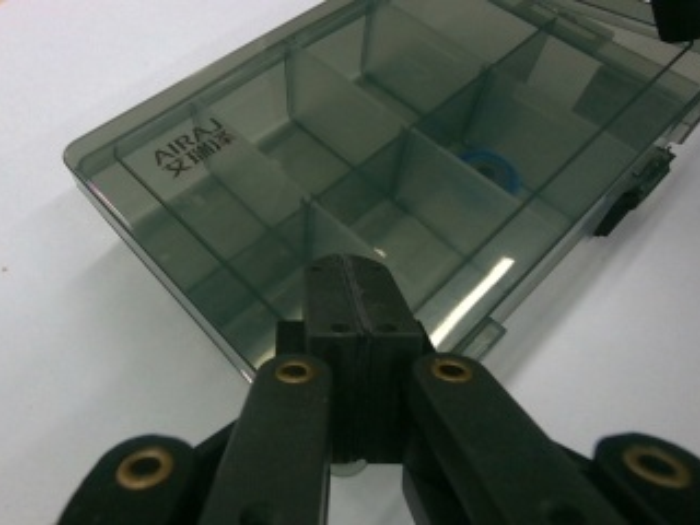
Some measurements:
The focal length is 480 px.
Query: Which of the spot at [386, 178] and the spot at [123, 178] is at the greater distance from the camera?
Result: Between the spot at [386, 178] and the spot at [123, 178], the object deeper in the scene is the spot at [386, 178].
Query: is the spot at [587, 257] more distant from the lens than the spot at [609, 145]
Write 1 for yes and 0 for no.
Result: 1
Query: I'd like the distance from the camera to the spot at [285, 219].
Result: Relative to the camera, the spot at [285, 219] sits at a depth of 5.9 inches.
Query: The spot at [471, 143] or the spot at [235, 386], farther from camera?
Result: Seen from the camera, of the spot at [471, 143] and the spot at [235, 386] the further one is the spot at [471, 143].
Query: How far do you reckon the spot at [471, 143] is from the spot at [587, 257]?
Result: A straight line from the spot at [471, 143] to the spot at [587, 257] would be 2.6 inches long.
